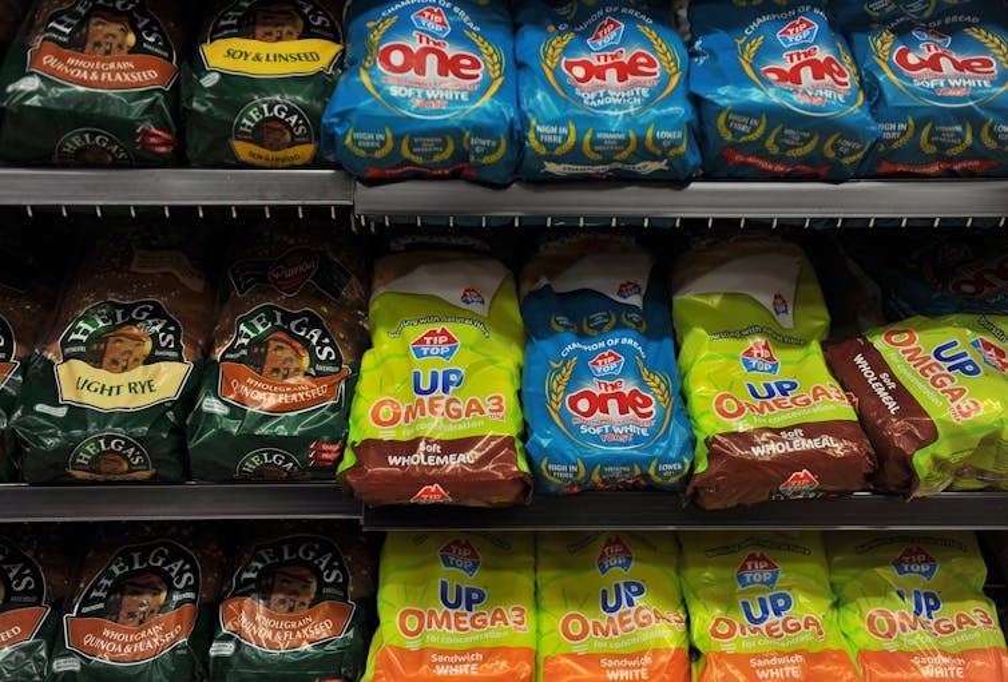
**Question:** Teleop here, how wide is the helga's bread loaf at (119,364) so I can set the jaws?
**Answer:** Roughly 11.5 centimetres.

**Question:** 23 centimetres wide hole, the yellow-green bread bag at (440,385) pass or not
(Y/N)
**Answer:** Y

**Question:** What would the yellow label at (270,56) measure tip to tip?
**Answer:** Looks like 9.6 centimetres.

**Question:** What is the longest measurement of the oval brand label at (137,605)?
**Answer:** 11.8 centimetres or so.

**Question:** Let's figure out how wide the up omega 3 bread loaf at (762,379) is.
**Answer:** Around 10.6 centimetres, I'd say.

